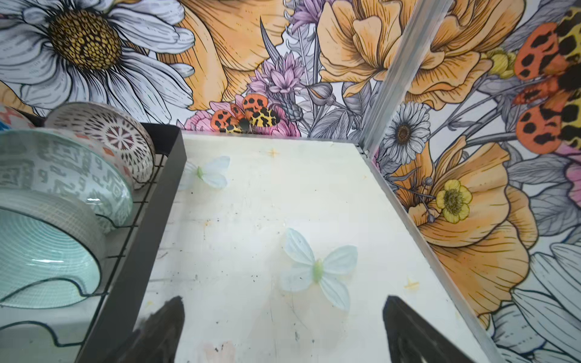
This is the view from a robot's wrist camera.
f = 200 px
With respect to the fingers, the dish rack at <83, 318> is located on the left.
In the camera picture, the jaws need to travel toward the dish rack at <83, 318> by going down.
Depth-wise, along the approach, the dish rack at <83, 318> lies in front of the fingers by 52 mm.
